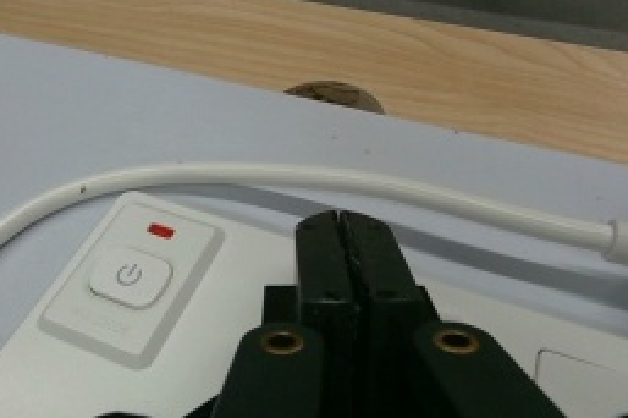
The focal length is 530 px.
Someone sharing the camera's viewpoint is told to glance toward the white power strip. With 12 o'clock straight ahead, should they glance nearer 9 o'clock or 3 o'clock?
9 o'clock
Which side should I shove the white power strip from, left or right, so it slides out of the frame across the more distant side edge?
left
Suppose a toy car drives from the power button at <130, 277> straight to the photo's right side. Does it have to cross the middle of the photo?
yes
